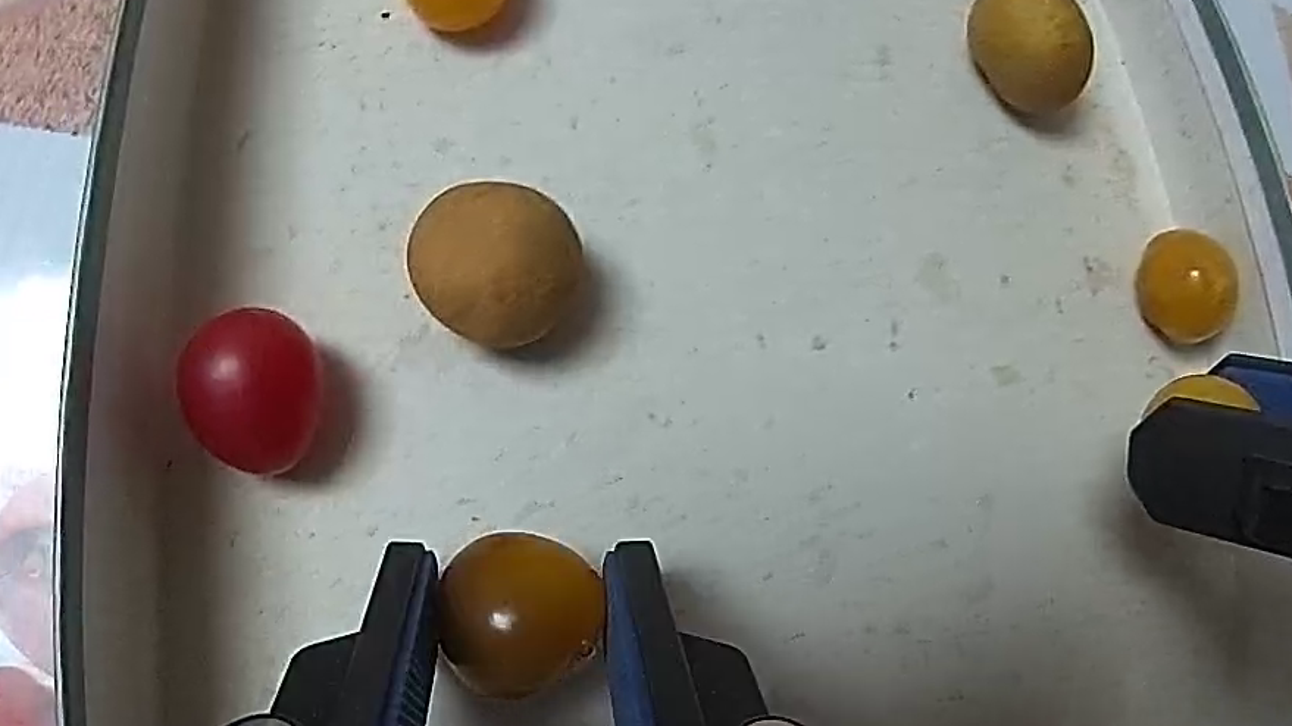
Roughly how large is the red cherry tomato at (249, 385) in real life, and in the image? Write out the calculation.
Real size ~ 2.4 cm
Endpoints: (249, 307), (249, 472)
Size in the image = 472 - 307 = 165 px
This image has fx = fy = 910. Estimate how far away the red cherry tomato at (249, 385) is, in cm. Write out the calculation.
Depth = focal length * real size / size in the image = 910 * 2.4 / 165 = 13.2 cm
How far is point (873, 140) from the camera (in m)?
0.159
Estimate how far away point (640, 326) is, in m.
0.146
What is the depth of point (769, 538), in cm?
13.7
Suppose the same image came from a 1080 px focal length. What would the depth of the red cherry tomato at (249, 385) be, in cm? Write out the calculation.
Depth = focal length * real size / size in the image = 1080 * 2.4 / 165 = 15.7 cm
